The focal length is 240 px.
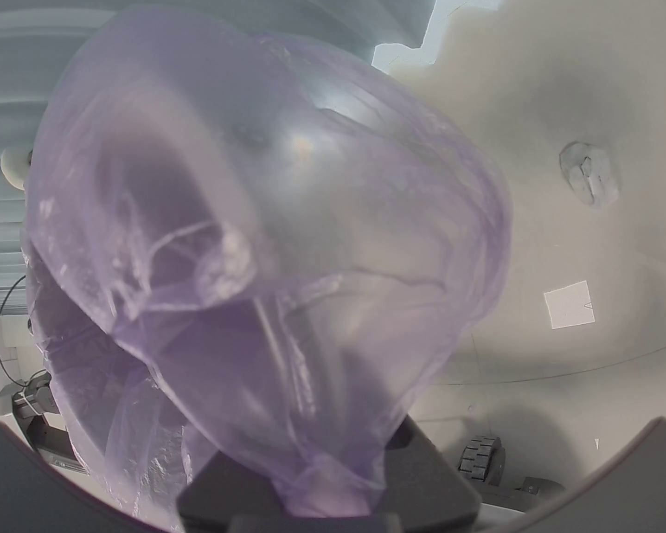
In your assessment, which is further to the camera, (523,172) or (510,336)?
(510,336)

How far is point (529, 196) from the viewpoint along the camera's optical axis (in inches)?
12.94

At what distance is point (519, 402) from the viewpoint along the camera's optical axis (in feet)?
1.237

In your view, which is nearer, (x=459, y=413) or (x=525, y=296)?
(x=525, y=296)

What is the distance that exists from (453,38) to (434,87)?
0.394 ft

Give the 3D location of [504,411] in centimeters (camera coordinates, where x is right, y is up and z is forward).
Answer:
(35.1, -31.0, 39.9)

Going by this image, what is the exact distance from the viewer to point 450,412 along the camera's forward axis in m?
0.495

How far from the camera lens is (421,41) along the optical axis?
369mm

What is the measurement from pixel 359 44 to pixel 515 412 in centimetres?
86.3

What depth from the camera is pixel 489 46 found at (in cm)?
28.9

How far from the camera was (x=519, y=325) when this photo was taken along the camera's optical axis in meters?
0.374

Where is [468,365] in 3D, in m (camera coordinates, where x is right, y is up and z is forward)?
(0.283, -0.215, 0.457)

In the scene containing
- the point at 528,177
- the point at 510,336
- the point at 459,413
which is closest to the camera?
the point at 528,177

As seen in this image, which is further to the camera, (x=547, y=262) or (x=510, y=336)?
(x=510, y=336)

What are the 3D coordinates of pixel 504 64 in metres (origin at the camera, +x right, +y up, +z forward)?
(0.320, 0.355, 0.286)

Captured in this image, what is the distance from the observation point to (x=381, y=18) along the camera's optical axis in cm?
31.8

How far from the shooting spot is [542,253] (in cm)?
32.9

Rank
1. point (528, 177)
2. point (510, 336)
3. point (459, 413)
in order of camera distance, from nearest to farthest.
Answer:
point (528, 177) → point (510, 336) → point (459, 413)

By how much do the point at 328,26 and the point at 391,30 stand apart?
0.440 ft

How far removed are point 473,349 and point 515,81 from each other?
1.699 feet

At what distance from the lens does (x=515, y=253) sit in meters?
0.365

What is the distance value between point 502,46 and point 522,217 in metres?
0.325

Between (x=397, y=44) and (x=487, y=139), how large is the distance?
1.021 feet
